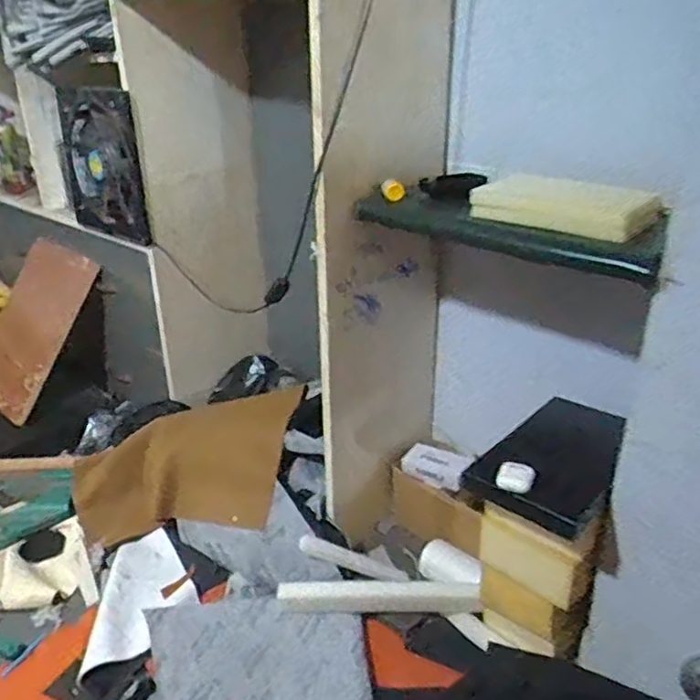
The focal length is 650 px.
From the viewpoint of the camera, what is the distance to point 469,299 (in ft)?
3.819

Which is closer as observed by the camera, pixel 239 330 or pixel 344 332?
pixel 344 332

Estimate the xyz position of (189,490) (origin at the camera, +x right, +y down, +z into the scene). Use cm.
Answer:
(-31.1, 27.2, 125.8)

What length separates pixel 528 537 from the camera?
0.964 meters

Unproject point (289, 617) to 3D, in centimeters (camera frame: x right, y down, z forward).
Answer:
(-10.1, 44.5, 108.1)

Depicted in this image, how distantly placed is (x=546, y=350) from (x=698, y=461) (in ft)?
1.230

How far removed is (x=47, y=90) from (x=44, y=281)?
422 mm

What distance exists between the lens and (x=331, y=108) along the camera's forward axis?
0.886m

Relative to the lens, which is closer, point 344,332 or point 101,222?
point 344,332

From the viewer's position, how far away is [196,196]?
4.417 feet

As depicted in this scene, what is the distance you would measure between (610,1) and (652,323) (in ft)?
1.522

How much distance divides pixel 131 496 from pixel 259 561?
0.291m

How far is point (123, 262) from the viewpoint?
1395 mm

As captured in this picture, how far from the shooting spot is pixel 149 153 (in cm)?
123.5

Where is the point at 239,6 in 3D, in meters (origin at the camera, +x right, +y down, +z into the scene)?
(-0.197, -0.614, 1.163)

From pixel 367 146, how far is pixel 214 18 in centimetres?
41.4

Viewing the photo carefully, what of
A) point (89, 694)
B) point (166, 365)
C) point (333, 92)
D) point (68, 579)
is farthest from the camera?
point (166, 365)

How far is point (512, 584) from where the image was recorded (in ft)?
3.292

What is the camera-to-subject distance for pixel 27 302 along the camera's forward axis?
59.81 inches

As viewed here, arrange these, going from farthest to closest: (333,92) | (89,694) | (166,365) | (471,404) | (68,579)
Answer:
(166,365)
(471,404)
(68,579)
(89,694)
(333,92)

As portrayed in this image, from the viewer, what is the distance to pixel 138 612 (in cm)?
107.9

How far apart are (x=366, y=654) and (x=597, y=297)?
66.1 centimetres
